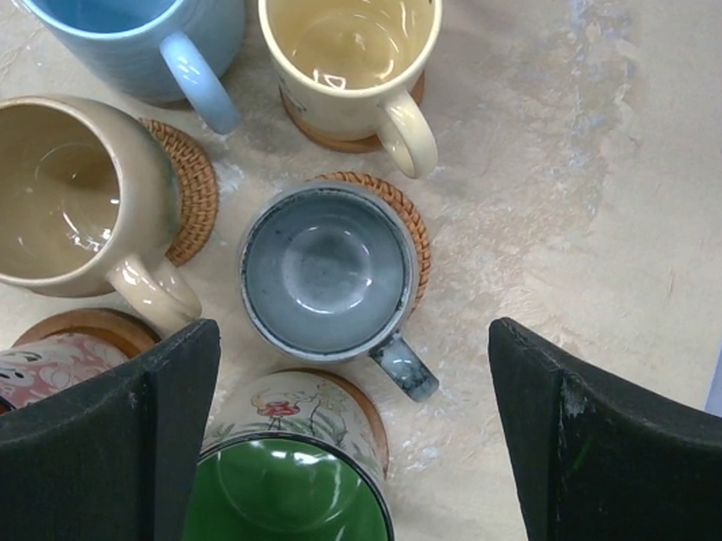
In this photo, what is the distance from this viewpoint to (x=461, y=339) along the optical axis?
1.122 feet

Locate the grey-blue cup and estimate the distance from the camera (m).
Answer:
[323, 267], 0.321 m

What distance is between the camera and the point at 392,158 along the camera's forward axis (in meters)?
0.31

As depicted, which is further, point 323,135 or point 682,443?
point 323,135

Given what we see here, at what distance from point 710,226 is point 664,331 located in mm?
76

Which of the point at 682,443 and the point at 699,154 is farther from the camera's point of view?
the point at 699,154

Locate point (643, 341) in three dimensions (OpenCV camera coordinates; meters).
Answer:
(0.187, 0.047, 0.349)

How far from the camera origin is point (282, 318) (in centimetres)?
28.5

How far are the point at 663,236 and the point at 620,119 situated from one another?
0.269 ft

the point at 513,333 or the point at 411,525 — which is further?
the point at 411,525

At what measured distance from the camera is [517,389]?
12.4 centimetres

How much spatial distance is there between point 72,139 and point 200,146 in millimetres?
77

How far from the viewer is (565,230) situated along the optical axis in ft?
1.13

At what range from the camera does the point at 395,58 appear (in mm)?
317

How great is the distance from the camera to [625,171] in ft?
1.13

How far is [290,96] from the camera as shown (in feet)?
0.90

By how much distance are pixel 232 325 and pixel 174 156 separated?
0.11 meters

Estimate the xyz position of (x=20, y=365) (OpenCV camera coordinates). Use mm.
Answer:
(-156, 43, 239)
